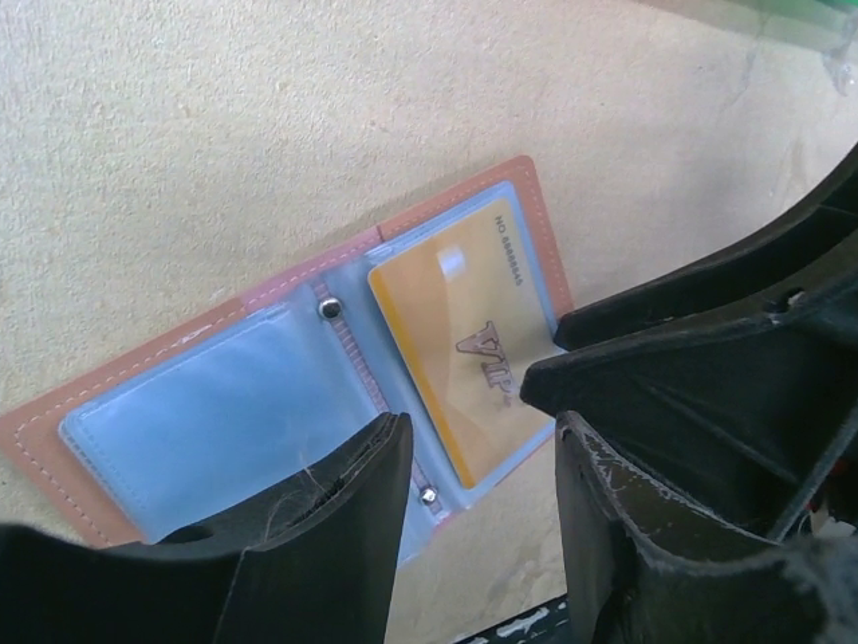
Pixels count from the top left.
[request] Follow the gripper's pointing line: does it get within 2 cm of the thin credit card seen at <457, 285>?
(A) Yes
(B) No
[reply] A
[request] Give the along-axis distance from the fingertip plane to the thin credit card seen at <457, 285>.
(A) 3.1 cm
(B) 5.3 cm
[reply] B
